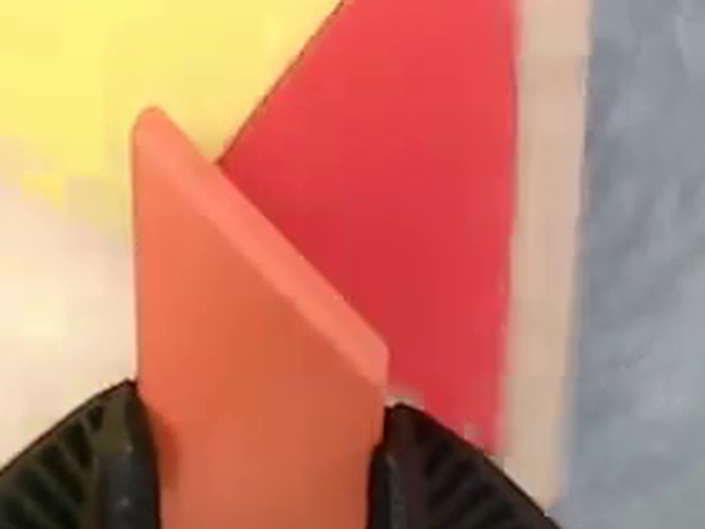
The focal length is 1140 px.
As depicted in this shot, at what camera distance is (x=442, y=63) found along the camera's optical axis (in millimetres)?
155

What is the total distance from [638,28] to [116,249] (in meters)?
0.085

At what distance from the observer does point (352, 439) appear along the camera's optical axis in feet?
0.405

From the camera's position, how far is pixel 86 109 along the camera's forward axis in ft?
0.455

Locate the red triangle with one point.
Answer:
[417, 181]

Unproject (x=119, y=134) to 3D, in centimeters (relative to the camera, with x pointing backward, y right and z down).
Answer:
(-14.1, -2.9, -1.6)

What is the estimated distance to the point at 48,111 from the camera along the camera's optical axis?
13.7 centimetres

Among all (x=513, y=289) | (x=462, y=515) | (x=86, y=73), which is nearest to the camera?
(x=462, y=515)

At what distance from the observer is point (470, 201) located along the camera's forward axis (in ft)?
0.549

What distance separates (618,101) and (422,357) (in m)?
0.050

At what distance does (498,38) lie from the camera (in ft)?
0.515

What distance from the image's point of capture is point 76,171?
0.468 feet

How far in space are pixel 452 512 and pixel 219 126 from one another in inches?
2.43

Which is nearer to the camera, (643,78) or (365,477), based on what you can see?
(365,477)

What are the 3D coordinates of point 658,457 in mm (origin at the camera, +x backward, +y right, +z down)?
(-222, 58, 37)

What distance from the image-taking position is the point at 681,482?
0.227 meters

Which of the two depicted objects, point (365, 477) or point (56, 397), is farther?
point (56, 397)

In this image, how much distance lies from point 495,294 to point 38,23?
81 millimetres
